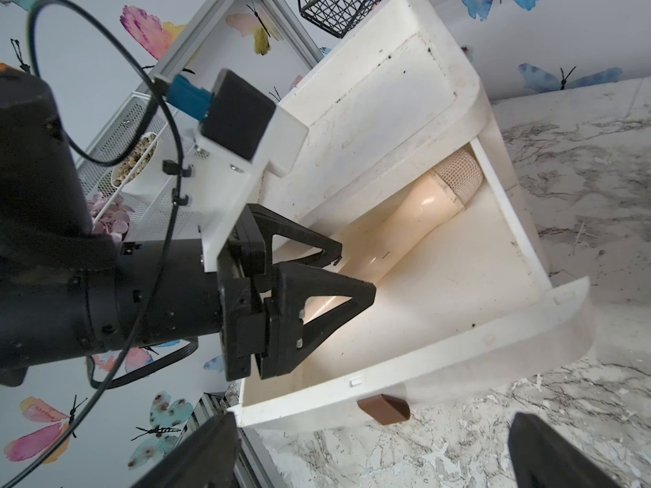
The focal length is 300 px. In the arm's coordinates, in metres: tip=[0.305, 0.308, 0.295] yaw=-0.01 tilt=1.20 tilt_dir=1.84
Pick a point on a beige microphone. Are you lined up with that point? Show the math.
Beige microphone: pixel (446, 185)
Where the gripper would land if it went straight down: (539, 486)
Error right in the image ≈ 0.025 m, after correcting for the viewing angle (in raw pixels, the point is left of the landing spot)
Error up in the image ≈ 0.174 m
Image right, in the arm's axes = (cos(yaw), sin(yaw)) = (cos(-0.01), sin(-0.01)) = (1.000, -0.010)
Image up, in the arm's axes = (-sin(yaw), cos(yaw)) = (0.010, 1.000)
Move = error right × image right + error up × image up = 0.025 × (1.000, -0.010) + 0.174 × (0.010, 1.000) = (0.027, 0.174) m
Target = tip + move = (0.305, 0.308) + (0.027, 0.174) = (0.332, 0.482) m
Length of the move = √(0.027² + 0.174²) = 0.176 m
Lined up (within 0.02 m)? 0.176 ≥ 0.02, so no
